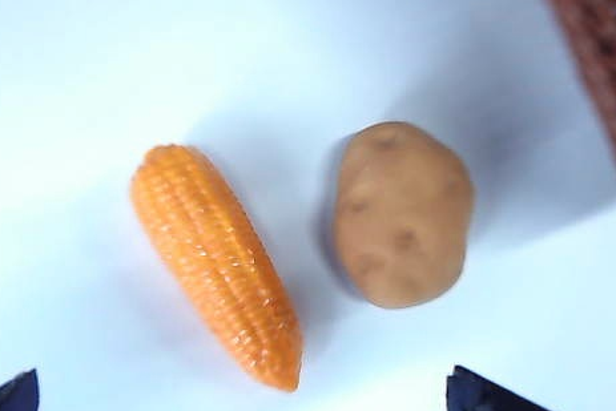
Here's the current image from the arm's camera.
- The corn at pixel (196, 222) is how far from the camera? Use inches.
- about 11.0 in
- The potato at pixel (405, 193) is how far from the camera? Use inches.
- about 10.6 in
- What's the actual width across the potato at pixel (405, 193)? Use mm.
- about 60 mm
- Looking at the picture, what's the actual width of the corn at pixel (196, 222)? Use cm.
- about 4.2 cm
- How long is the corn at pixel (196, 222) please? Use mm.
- about 132 mm
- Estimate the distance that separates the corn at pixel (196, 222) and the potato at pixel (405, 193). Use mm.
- about 95 mm
